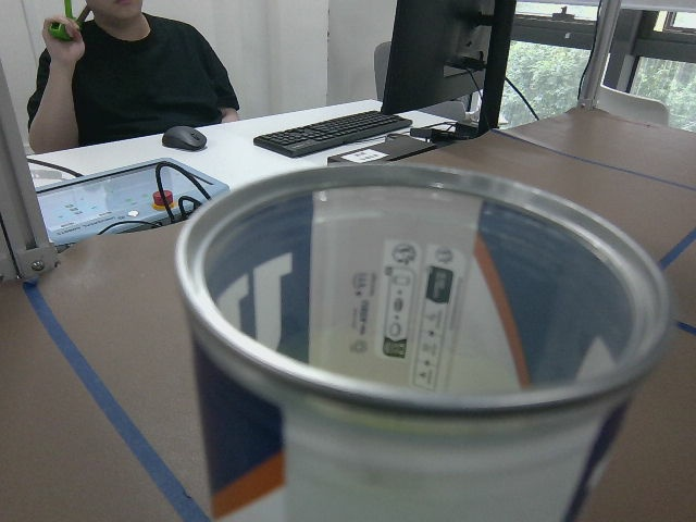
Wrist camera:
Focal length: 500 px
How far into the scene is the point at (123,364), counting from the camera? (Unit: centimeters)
About 36.3 cm.
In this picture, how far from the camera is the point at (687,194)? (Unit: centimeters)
72.1 cm, roughly.
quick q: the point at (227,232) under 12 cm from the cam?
No.
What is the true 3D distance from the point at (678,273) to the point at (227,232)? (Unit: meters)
It's about 0.509 m.
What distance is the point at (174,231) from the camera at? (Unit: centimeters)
54.6 cm, roughly.
